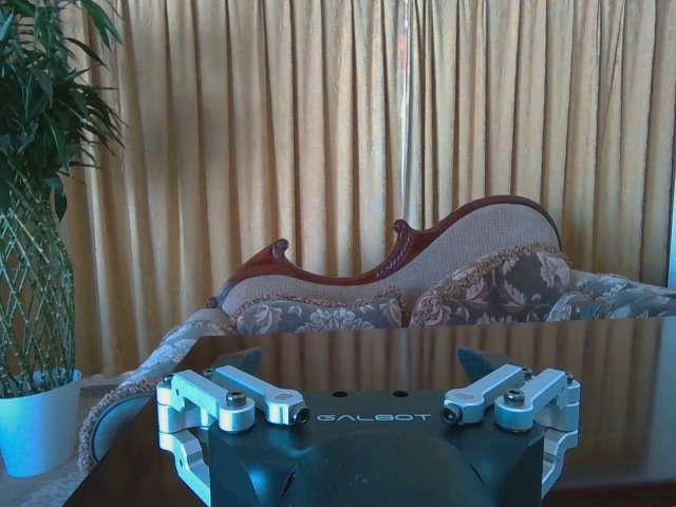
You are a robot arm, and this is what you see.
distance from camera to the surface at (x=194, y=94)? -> 7.5 ft
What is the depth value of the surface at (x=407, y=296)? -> 6.0 ft
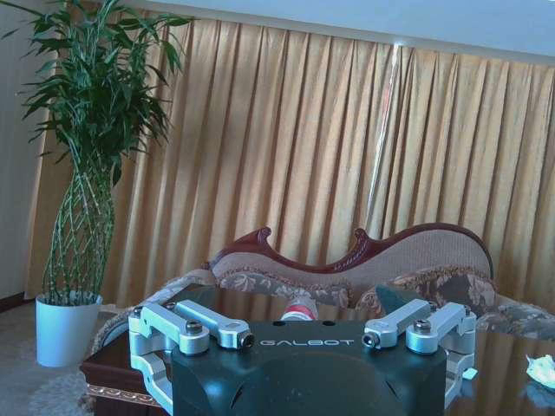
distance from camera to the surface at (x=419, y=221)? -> 8.4 ft
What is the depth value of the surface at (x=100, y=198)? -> 6.3 ft
